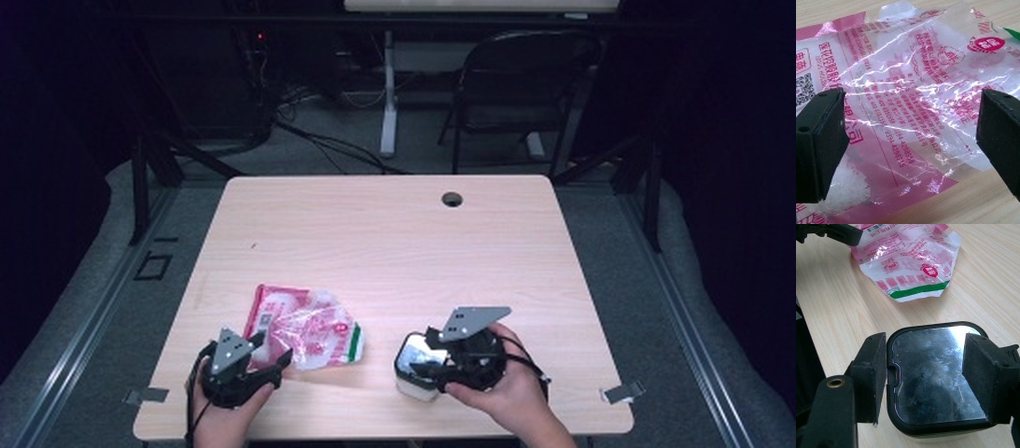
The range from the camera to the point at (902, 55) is 6.4 inches.
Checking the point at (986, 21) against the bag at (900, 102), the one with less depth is the bag at (900, 102).
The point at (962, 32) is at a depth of 7.3 inches.
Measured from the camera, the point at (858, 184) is 5.0 inches away.
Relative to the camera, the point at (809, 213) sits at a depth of 4.8 inches.
